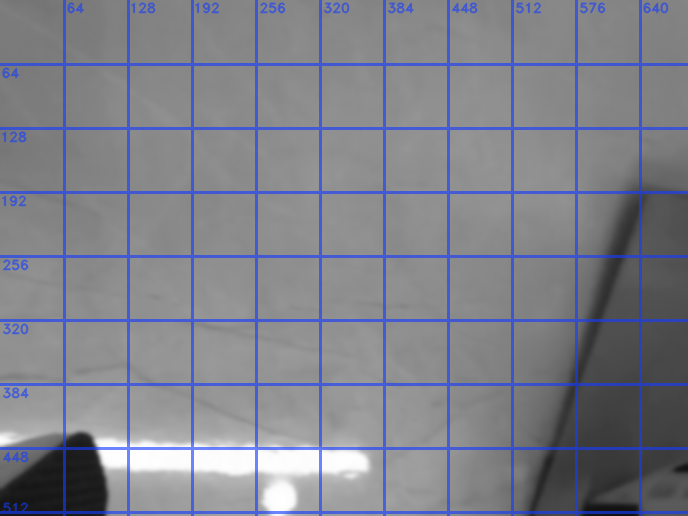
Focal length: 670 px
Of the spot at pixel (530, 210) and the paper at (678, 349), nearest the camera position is the spot at pixel (530, 210).
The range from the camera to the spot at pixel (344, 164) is 171 mm.
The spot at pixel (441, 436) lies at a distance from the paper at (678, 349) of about 104 mm.
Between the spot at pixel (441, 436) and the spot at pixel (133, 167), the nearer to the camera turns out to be the spot at pixel (133, 167).
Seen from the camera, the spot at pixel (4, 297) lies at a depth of 147 mm.
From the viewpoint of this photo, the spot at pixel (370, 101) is 169 mm away.
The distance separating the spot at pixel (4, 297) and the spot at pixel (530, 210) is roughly 140 mm.
